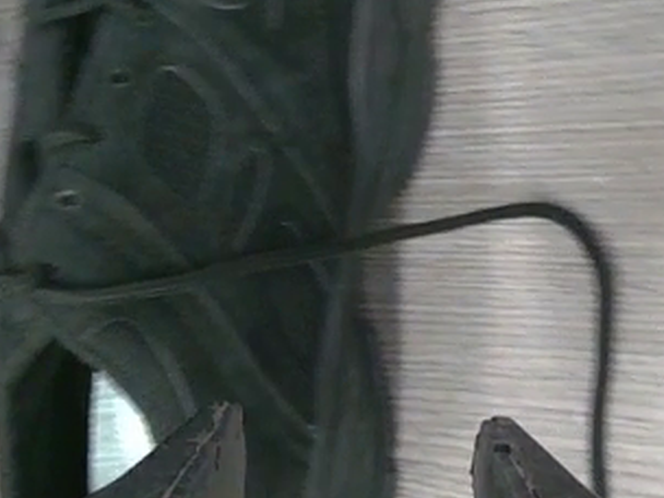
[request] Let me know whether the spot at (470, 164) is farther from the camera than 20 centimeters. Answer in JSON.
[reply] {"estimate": true}
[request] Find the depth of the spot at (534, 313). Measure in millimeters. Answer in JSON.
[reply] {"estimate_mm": 265}
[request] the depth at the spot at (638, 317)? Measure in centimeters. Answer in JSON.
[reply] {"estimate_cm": 25.1}
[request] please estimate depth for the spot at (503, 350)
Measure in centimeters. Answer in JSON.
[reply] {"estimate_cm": 27.1}
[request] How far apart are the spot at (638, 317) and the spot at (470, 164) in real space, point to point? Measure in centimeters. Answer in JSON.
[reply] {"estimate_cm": 6.3}
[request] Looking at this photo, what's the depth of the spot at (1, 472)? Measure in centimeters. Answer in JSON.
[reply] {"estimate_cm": 24.9}
